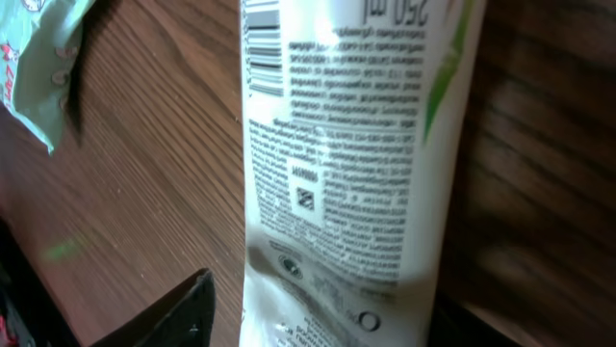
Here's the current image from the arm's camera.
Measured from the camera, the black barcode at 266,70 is 0.061 metres away.
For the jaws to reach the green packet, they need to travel 0.125 metres left, 0.072 metres up and 0.088 metres forward.
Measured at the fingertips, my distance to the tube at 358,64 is 0.069 metres.
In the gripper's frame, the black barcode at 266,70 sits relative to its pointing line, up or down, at 0.064 metres up.
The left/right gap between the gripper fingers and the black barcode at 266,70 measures 0.007 metres left.
